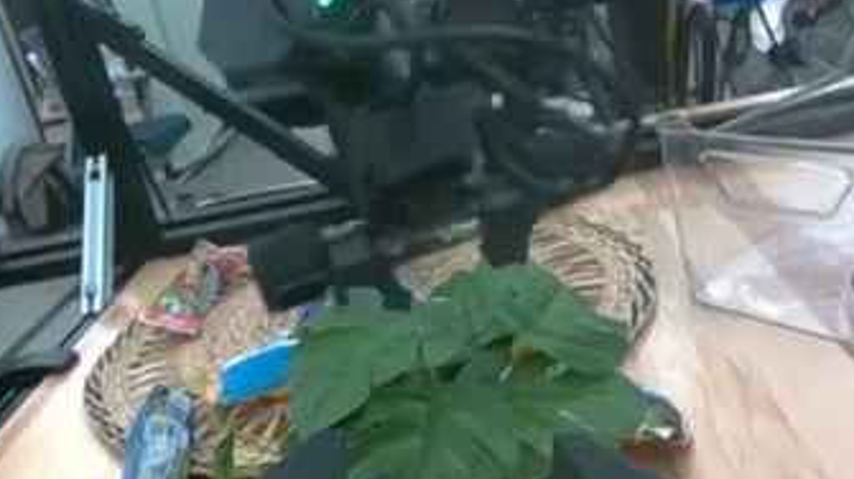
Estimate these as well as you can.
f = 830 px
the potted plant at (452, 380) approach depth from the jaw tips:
0.101 meters
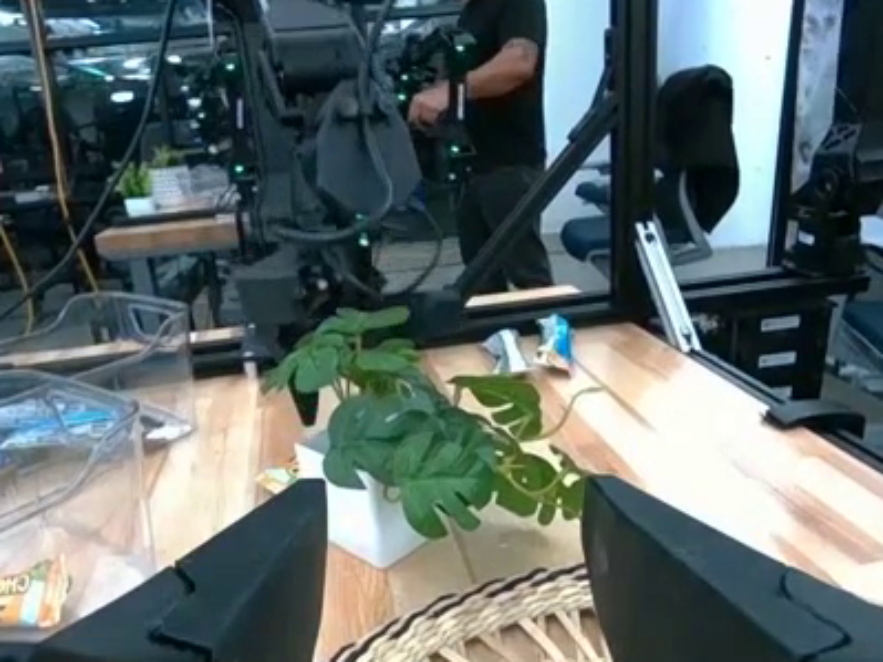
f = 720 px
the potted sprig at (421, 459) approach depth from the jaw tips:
0.205 meters
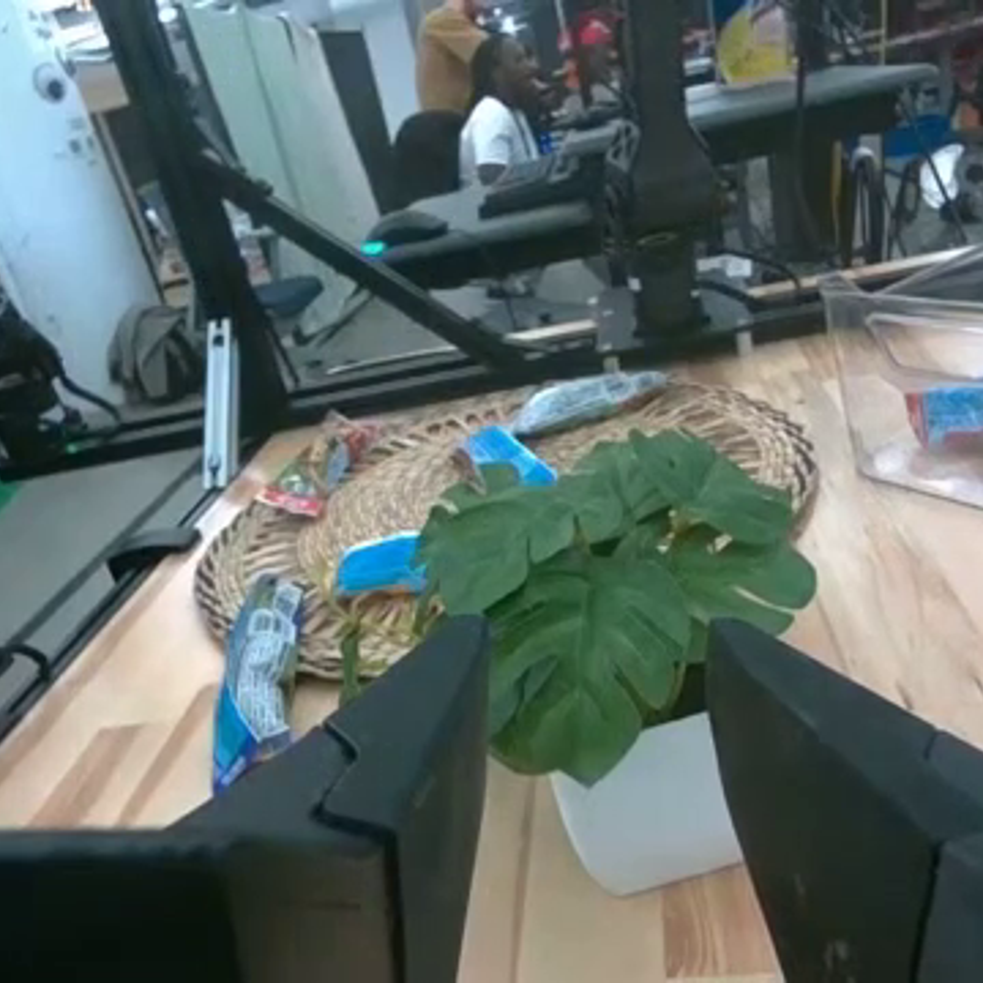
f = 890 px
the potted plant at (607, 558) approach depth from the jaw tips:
0.102 meters
